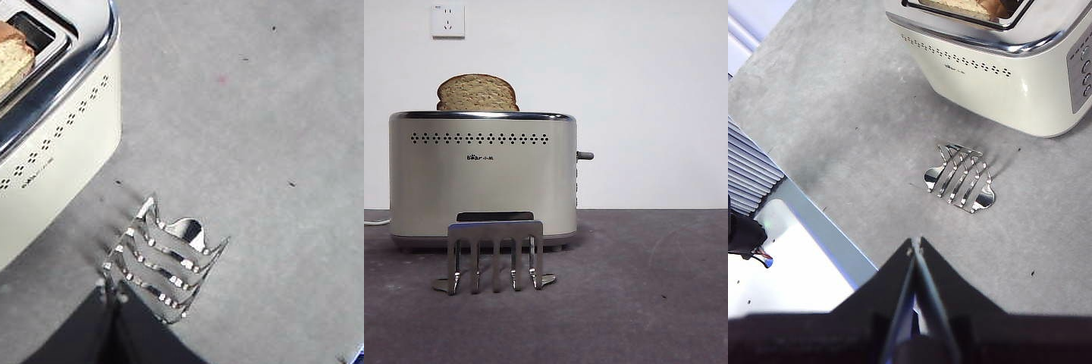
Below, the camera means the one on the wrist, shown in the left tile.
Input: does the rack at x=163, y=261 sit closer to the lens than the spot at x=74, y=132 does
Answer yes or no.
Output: No.
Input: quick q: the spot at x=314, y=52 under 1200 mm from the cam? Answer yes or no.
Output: Yes.
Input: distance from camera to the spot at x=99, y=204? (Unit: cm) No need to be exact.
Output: 52 cm.
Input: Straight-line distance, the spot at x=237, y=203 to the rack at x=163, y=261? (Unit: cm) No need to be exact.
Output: 9 cm.
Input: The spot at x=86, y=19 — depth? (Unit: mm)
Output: 379 mm.
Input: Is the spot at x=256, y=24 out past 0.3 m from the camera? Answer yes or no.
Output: Yes.
